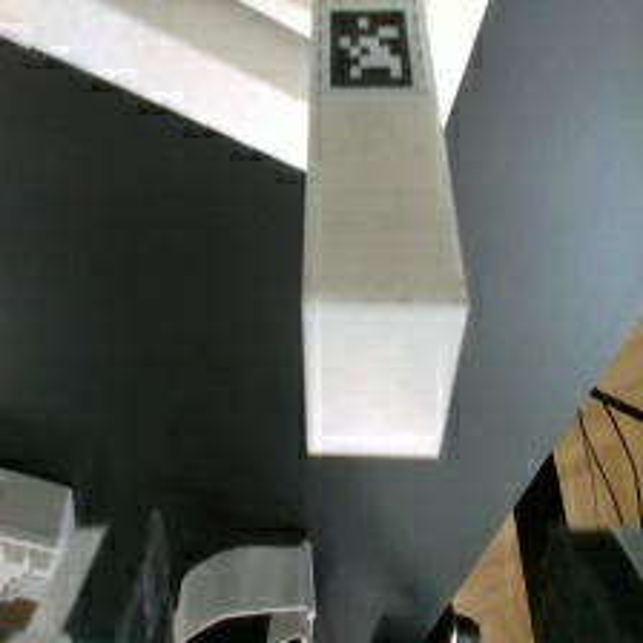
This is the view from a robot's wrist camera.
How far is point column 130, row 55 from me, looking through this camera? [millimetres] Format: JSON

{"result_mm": 187}

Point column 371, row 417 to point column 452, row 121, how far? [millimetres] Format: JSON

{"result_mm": 158}

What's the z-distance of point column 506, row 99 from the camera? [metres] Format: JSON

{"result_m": 0.222}

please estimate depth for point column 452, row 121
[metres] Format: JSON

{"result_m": 0.228}

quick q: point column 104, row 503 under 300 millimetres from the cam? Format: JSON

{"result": false}

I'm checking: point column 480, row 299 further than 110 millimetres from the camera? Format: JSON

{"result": true}

